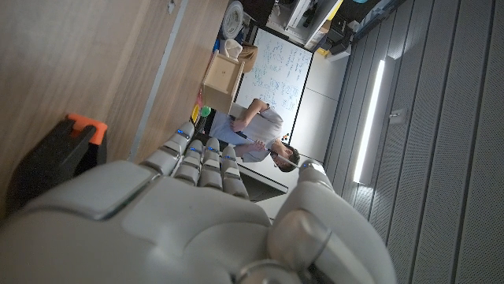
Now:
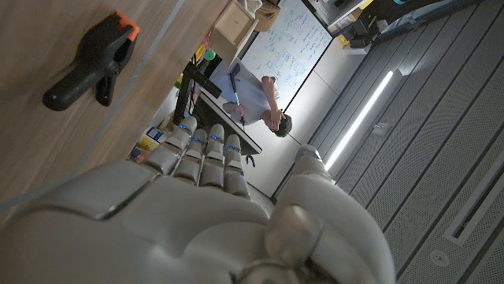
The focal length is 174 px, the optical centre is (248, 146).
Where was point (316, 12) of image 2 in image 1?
[289, 38]
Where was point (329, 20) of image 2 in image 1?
[303, 40]
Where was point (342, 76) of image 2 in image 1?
[335, 82]
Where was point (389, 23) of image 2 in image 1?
[359, 21]
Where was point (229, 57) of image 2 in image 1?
[225, 106]
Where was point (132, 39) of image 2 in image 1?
[98, 141]
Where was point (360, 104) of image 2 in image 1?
[363, 101]
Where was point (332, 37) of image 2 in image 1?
[312, 52]
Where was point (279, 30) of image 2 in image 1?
[262, 65]
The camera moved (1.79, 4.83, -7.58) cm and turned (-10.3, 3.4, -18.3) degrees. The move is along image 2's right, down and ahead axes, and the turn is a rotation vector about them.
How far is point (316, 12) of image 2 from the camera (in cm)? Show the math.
Same point in image 1: (289, 38)
Lens distortion: small, but non-square pixels can throw off triangulation
Depth by eye: about 209.4 cm
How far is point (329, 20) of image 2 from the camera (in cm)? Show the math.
Same point in image 1: (303, 40)
Lens distortion: small, but non-square pixels can throw off triangulation
Depth by eye: about 214.1 cm
